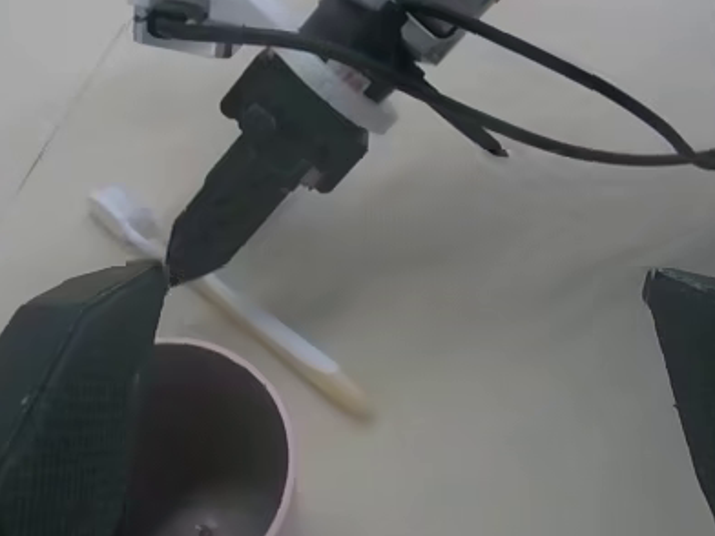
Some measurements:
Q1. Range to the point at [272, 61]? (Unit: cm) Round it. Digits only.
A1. 28

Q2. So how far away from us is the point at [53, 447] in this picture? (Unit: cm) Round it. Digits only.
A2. 7

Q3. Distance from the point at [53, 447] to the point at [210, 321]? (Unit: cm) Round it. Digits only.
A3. 28

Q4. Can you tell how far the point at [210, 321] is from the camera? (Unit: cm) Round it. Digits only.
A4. 34

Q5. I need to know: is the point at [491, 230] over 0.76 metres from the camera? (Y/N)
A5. N

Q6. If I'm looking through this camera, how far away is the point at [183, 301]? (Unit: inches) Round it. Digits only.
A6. 14

